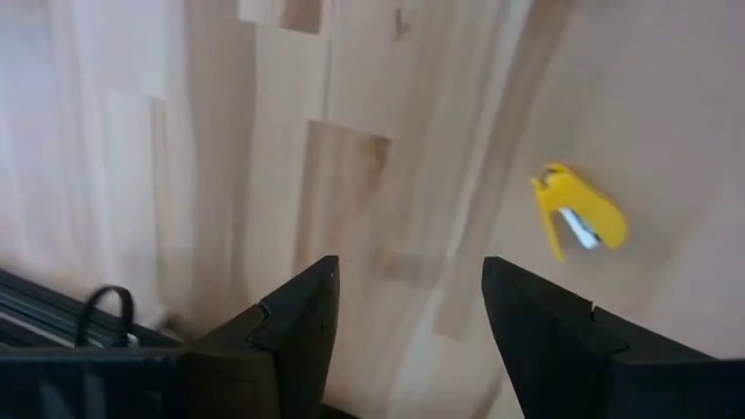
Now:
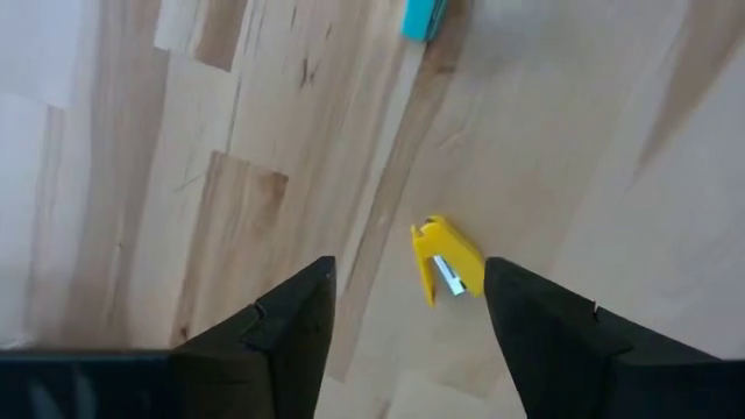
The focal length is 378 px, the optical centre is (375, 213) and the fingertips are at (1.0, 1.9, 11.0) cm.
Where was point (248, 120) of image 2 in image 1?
[343, 84]
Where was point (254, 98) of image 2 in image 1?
[346, 59]
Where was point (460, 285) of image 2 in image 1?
[593, 238]
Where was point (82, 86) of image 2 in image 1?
[176, 75]
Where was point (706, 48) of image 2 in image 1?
out of view
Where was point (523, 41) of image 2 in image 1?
out of view
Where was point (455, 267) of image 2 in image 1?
[586, 219]
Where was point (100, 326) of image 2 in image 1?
[223, 298]
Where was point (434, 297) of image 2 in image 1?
[563, 251]
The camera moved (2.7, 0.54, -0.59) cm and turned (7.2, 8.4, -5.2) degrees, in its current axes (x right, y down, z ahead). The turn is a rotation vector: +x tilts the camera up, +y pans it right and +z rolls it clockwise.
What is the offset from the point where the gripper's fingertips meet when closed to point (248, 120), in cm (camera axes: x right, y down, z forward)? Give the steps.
Same point in image 1: (343, 84)
Lens distortion: small
Without the rotation = (343, 84) rotated by (-7.2, -8.4, 5.2) degrees = (298, 128)
Parallax in x = 298 − 248 = 50 px
Pixels from centre = 298 − 375 = -77 px
Depth = (focal length × move right − pixels from centre × move ahead) ÷ parallax = (378 × 2.7 − (-77) × (-0.59)) ÷ 50 = (1020.6 − 45.43) ÷ 50 = 975.17 ÷ 50 = 19.5 cm
Right of the camera = (x − centre x) × depth ÷ focal length = (248 − 375) × 19.5 ÷ 378 = -6.6 cm
Down from the camera = (y − centre y) × depth ÷ focal length = (120 − 213) × 19.5 ÷ 378 = -4.8 cm
Offset = (right, down, depth) − fingertips = (-6.6, -4.8, 19.5) − (1.0, 1.9, 11.0) = (-7.6, -6.7, 8.5) cm
Between the fingers? no
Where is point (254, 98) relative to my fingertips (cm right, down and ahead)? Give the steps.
Same point in image 1: (346, 59)
Lens distortion: small
Without the rotation = (346, 59) rotated by (-7.2, -8.4, 5.2) degrees = (303, 105)
Parallax in x = 303 − 254 = 49 px
Pixels from centre = 303 − 375 = -72 px
Depth = (focal length × move right − pixels from centre × move ahead) ÷ parallax = (378 × 2.7 − (-72) × (-0.59)) ÷ 49 = (1020.6 − 42.48) ÷ 49 = 978.12 ÷ 49 = 20.0 cm
Right of the camera = (x − centre x) × depth ÷ focal length = (254 − 375) × 20.0 ÷ 378 = -6.4 cm
Down from the camera = (y − centre y) × depth ÷ focal length = (98 − 213) × 20.0 ÷ 378 = -6.1 cm
Offset = (right, down, depth) − fingertips = (-6.4, -6.1, 20.0) − (1.0, 1.9, 11.0) = (-7.4, -8.0, 9.0) cm
Between the fingers? no
